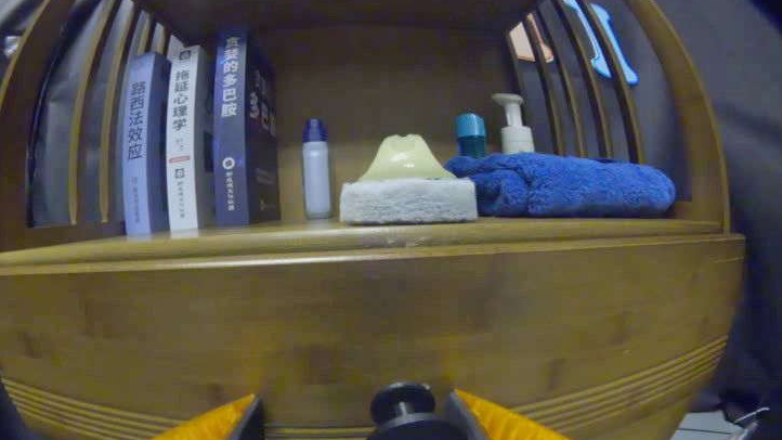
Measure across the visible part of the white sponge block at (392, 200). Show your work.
Physical span: about 6.9 cm
Edges: (340, 202), (474, 198)
Span in pixels = sqrt((474 - 340)^2 + (202 - 198)^2) = 134 px
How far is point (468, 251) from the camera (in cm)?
14.5
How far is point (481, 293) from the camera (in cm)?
14.6
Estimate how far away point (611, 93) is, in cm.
27.3
